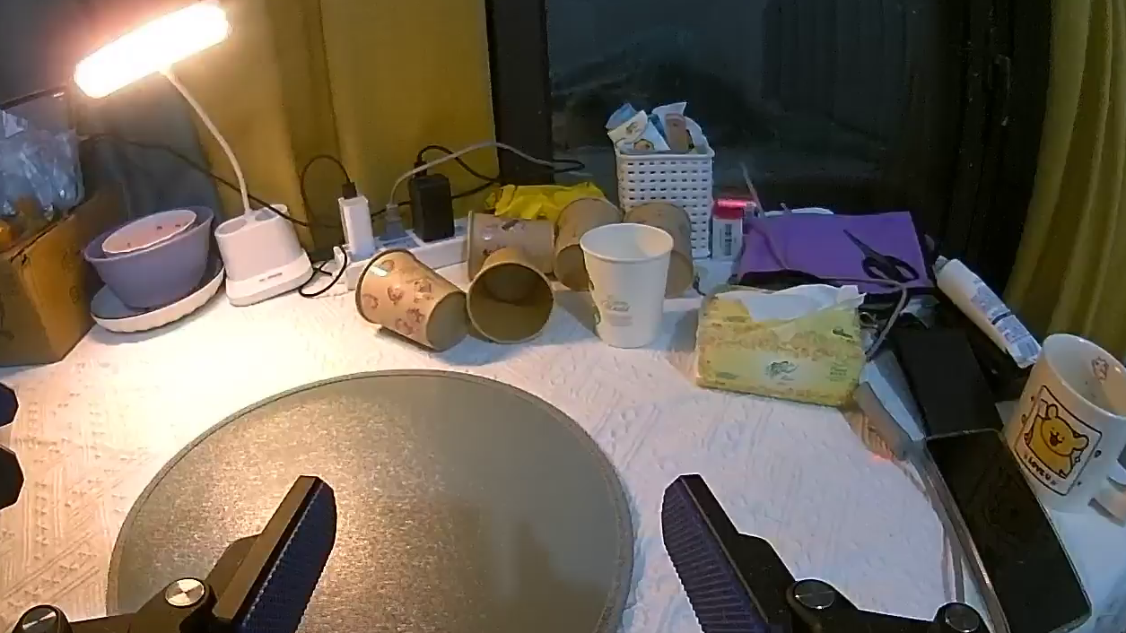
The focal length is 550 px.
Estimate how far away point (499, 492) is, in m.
0.314
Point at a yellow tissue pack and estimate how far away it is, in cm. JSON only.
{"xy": [780, 343], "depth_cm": 33.8}
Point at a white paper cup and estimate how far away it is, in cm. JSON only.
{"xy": [627, 283], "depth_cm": 40.3}
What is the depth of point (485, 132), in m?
0.607
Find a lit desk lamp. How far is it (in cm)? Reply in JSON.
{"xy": [151, 47], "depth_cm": 36.5}
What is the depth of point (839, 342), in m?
0.323
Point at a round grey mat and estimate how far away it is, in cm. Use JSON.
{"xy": [372, 538], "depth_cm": 29.0}
